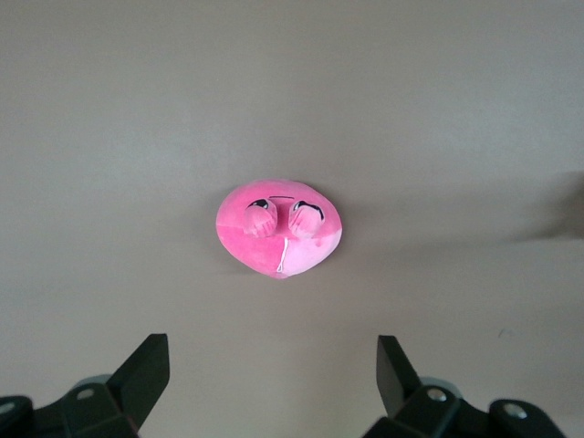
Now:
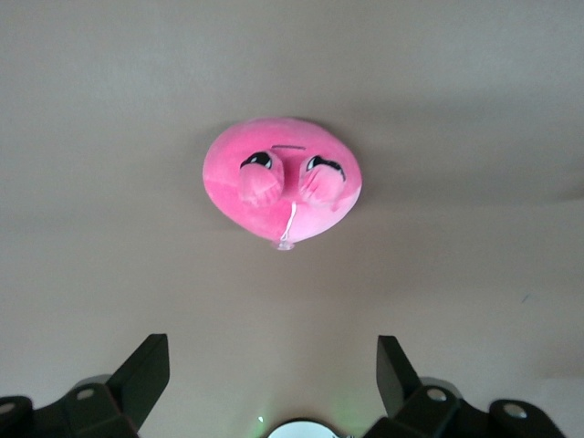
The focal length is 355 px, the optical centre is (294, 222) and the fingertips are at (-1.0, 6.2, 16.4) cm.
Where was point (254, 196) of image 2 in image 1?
[255, 228]
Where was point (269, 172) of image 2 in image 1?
[266, 211]
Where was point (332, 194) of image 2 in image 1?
[313, 226]
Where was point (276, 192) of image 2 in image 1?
[271, 226]
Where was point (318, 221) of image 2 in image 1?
[306, 254]
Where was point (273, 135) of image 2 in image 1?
[270, 189]
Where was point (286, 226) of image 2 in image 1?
[280, 259]
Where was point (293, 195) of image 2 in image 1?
[285, 232]
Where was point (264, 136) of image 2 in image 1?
[263, 190]
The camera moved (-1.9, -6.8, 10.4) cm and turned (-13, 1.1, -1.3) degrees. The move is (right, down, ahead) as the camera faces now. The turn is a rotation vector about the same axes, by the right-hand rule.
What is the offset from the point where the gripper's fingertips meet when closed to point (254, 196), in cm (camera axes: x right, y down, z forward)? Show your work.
Match in image 1: (255, 228)
Lens distortion: small
With the camera's turn undone = (255, 228) rotated by (13, -1.1, 1.3) degrees = (248, 145)
Parallax in y = 145 - 196 = -51 px
Pixels from centre = 145 - 222 = -77 px
Depth = (focal length × move down - pixels from centre × move ahead) / parallax = (355 × (-6.8) - (-77) × 10.4) / (-51) = (-2414 - (-800.8)) / (-51) = -1613.2 / (-51) = 31.6 cm
Right of the camera = (x - centre x) × depth / focal length = (254 - 294) × 31.6 / 355 = -3.6 cm
Down from the camera = (y - centre y) × depth / focal length = (196 - 222) × 31.6 / 355 = -2.3 cm
From the fingertips = (right, down, depth) - fingertips = (-3.6, -2.3, 31.6) - (-1.0, 6.2, 16.4) = (-2.6, -8.5, 15.2) cm
Would closing now pinch that exact spot? no
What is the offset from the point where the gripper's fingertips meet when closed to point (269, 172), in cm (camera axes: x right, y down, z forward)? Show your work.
Match in image 1: (266, 211)
Lens distortion: small
With the camera's turn undone = (266, 211) rotated by (13, -1.1, 1.3) degrees = (259, 128)
Parallax in y = 128 - 172 = -44 px
Pixels from centre = 128 - 222 = -94 px
Depth = (focal length × move down - pixels from centre × move ahead) / parallax = (355 × (-6.8) - (-94) × 10.4) / (-44) = (-2414 - (-977.6)) / (-44) = -1436.4 / (-44) = 32.6 cm
Right of the camera = (x - centre x) × depth / focal length = (269 - 294) × 32.6 / 355 = -2.3 cm
Down from the camera = (y - centre y) × depth / focal length = (172 - 222) × 32.6 / 355 = -4.6 cm
From the fingertips = (right, down, depth) - fingertips = (-2.3, -4.6, 32.6) - (-1.0, 6.2, 16.4) = (-1.3, -10.8, 16.2) cm
Would closing now pinch that exact spot? no
